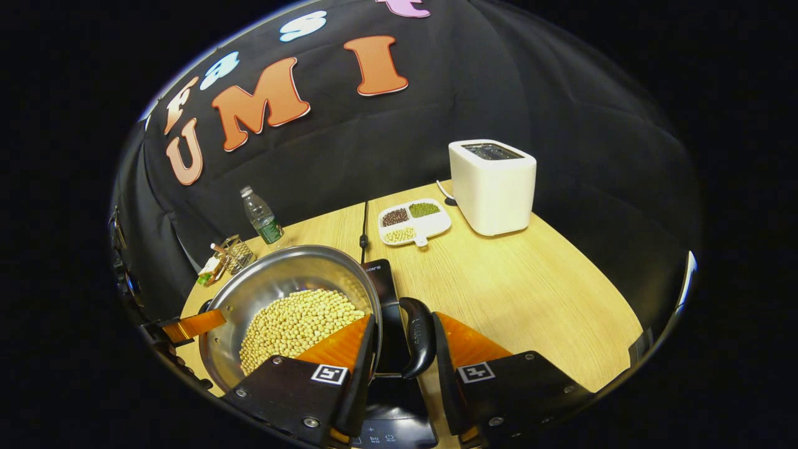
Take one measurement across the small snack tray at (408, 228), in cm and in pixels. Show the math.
Physical size ≈ 15.4 cm
Edge pixels: (379, 233), (448, 215)
Size in the image = √((448 − 379)² + (233 − 215)²) = 71 px
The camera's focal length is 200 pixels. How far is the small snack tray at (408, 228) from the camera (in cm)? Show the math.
Depth = focal length × physical size / size in the image = 200 × 15.4 / 71 = 43.4 cm
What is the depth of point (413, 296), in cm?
28.1
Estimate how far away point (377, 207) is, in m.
0.555
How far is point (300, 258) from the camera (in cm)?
23.5
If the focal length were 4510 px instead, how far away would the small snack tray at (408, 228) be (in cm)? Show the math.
Depth = focal length × physical size / size in the image = 4510 × 15.4 / 71 = 978.2 cm
